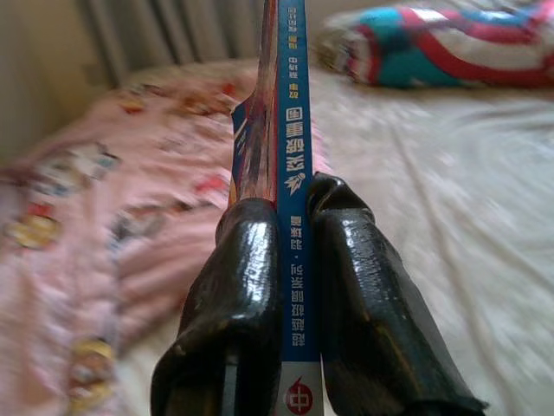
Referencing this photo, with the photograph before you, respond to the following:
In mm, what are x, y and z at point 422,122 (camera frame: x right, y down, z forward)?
(356, -199, 826)

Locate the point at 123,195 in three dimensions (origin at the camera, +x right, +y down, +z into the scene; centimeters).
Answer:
(-27.1, -1.8, 62.2)

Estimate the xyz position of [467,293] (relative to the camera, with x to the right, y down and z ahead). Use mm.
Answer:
(241, 110, 430)

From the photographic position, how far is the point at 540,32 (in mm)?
852

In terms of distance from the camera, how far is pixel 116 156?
75.9cm

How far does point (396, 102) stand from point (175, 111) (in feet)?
1.945

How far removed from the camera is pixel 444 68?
0.922 meters

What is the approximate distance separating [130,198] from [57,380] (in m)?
0.335

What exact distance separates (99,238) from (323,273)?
45.4 cm

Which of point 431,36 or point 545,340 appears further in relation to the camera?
point 431,36

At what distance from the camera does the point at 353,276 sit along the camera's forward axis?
0.200 ft

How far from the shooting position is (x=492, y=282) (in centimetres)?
44.2

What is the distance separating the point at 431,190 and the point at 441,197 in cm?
2.3

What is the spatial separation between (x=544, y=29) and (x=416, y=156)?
1.713 feet

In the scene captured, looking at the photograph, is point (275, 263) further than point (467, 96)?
No

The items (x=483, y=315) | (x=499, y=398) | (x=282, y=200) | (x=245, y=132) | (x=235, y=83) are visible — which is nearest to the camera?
(x=282, y=200)

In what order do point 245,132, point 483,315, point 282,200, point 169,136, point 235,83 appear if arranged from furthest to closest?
point 235,83 → point 169,136 → point 483,315 → point 245,132 → point 282,200

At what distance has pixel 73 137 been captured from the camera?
2.712ft

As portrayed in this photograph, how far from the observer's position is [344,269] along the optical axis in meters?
0.063

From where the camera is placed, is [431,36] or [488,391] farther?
[431,36]

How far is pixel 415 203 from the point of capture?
58.6 cm

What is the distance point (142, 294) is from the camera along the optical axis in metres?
0.422

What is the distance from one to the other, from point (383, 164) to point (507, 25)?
561 mm
